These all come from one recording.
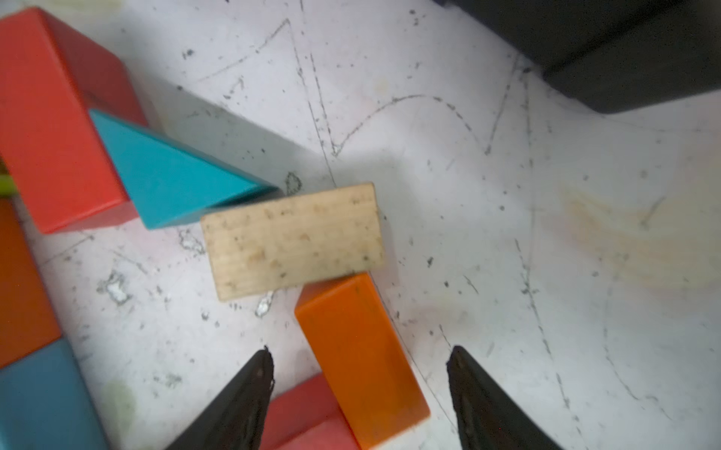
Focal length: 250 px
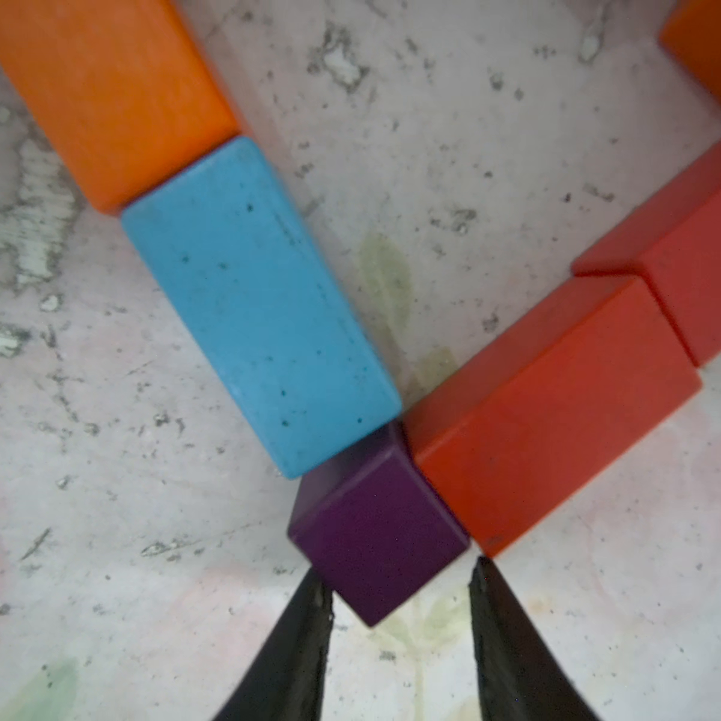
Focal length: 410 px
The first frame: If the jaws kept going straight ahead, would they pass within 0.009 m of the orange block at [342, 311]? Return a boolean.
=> False
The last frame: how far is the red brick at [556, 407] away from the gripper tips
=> 0.053 m.
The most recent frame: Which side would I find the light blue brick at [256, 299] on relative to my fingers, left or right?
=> Left.
